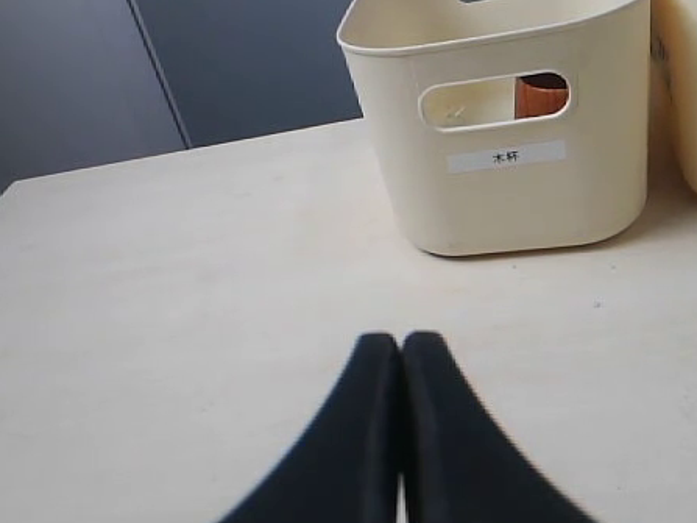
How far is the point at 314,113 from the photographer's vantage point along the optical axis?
42.49 inches

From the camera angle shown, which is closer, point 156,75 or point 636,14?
point 636,14

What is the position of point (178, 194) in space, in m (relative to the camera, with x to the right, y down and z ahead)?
(-0.147, -0.059, 0.673)

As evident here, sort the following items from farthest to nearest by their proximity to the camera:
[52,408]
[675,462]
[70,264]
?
[70,264]
[52,408]
[675,462]

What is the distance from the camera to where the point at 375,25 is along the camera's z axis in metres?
0.539

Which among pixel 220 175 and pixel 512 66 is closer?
pixel 512 66

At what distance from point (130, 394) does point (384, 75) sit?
0.234 meters

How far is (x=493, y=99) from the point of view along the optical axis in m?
0.628

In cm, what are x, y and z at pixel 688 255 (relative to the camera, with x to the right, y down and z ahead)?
(20.1, -0.4, 44.7)

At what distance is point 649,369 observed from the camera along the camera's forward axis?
382mm

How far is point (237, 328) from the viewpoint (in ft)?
1.615

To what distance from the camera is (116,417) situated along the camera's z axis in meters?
0.448

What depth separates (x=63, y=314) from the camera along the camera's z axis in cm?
55.5

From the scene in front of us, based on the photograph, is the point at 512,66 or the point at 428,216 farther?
the point at 428,216

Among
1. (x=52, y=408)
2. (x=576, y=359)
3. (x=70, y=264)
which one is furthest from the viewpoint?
(x=70, y=264)

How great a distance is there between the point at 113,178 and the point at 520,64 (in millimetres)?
456

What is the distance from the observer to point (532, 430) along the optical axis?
37.0 centimetres

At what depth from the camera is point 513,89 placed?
24.06 inches

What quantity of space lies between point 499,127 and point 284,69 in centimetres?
66.4

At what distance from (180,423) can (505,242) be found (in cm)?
21.8

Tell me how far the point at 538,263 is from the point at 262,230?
0.711 ft

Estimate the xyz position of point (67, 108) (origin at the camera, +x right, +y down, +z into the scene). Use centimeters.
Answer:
(-39.5, -21.7, 109.6)

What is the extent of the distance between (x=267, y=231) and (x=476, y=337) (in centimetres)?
21.2
